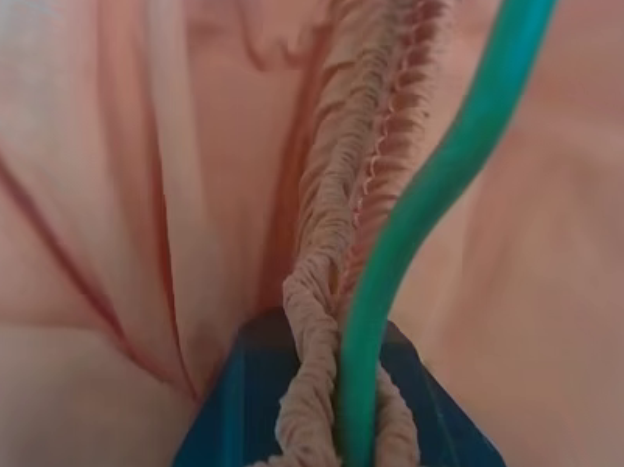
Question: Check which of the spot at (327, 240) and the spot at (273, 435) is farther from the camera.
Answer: spot at (327, 240)

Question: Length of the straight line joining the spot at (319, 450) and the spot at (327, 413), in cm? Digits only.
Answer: 0.5

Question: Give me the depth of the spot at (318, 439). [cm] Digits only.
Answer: 5.8

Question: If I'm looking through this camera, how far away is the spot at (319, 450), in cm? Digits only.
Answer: 5.7

